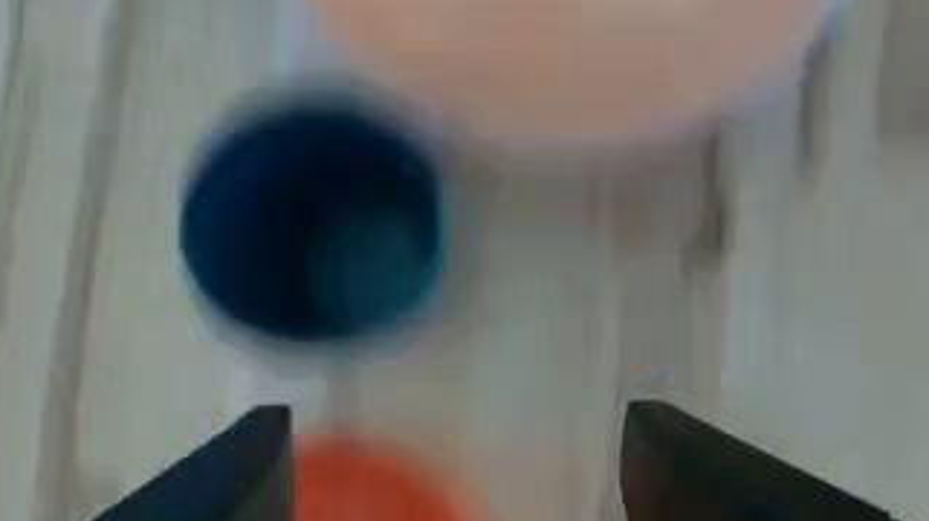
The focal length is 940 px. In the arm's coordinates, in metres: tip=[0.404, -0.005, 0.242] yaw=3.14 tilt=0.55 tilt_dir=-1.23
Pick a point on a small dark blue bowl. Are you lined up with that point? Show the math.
Small dark blue bowl: at (314, 221)
Spot straight below the gripper: (526, 450)
Error right in the picture ≈ -0.069 m
Error up in the picture ≈ 0.080 m
Picture right, in the arm's axes = (cos(yaw), sin(yaw)) = (cos(3.14), sin(3.14)) = (-1.000, 0.002)
Picture up, in the arm's axes = (-sin(yaw), cos(yaw)) = (-0.002, -1.000)
Move = error right × picture right + error up × picture up = -0.069 × (-1.000, 0.002) + 0.080 × (-0.002, -1.000) = (0.069, -0.080) m
Goal = tip + move = (0.404, -0.005) + (0.069, -0.080) = (0.473, -0.085) m
Length of the move = √(0.069² + (-0.080)²) = 0.106 m
Lined up (within 0.02 m)? 0.106 ≥ 0.02, so no
